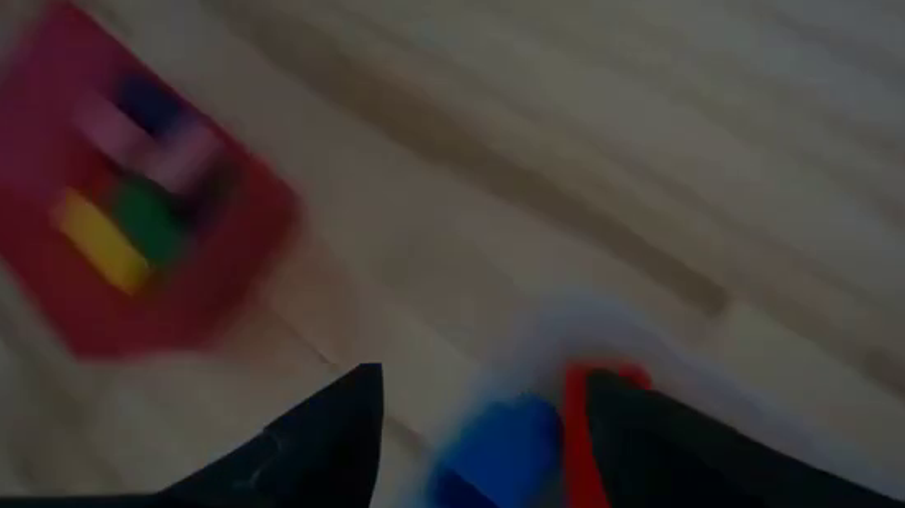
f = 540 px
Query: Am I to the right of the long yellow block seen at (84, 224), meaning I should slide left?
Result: yes
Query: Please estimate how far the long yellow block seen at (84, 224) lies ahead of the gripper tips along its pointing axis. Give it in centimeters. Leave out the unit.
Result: 21.8
